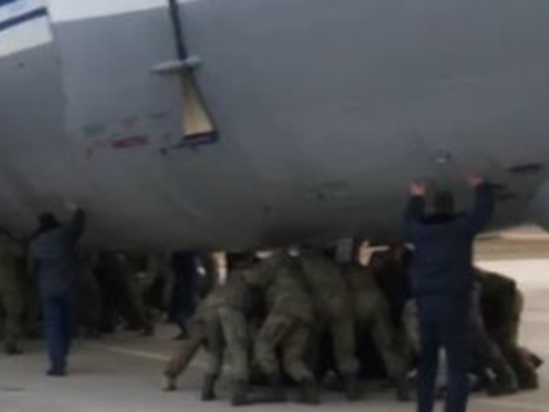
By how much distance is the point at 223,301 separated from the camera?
36.7 feet

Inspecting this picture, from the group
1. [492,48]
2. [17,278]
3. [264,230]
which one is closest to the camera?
[492,48]

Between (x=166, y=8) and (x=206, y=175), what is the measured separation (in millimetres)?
1079

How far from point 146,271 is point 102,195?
5.35m

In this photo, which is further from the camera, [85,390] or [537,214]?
[85,390]

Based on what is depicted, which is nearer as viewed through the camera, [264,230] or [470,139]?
[470,139]

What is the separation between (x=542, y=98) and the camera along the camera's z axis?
28.5 feet

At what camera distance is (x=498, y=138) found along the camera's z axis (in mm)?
9031

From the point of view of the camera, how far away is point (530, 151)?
8.98 metres

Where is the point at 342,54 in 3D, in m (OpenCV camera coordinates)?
(0.36, -0.80, 9.38)

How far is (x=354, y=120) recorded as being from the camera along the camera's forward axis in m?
9.54

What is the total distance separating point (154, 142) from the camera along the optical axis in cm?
1053

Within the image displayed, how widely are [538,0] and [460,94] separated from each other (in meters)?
0.75

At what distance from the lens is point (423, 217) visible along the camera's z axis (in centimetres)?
956

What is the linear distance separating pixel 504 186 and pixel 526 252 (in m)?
28.5

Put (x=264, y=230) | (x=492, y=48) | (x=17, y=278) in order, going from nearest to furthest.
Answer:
(x=492, y=48)
(x=264, y=230)
(x=17, y=278)

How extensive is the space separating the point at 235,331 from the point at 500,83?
2.98 metres

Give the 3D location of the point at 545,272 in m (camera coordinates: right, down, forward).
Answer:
(4.40, 1.08, 28.79)

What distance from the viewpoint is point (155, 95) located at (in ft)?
33.7

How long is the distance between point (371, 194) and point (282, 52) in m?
0.98

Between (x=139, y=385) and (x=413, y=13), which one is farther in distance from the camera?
(x=139, y=385)

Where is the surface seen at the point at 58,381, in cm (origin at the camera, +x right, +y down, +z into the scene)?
(-156, 127, 1275)

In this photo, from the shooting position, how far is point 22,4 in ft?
38.6
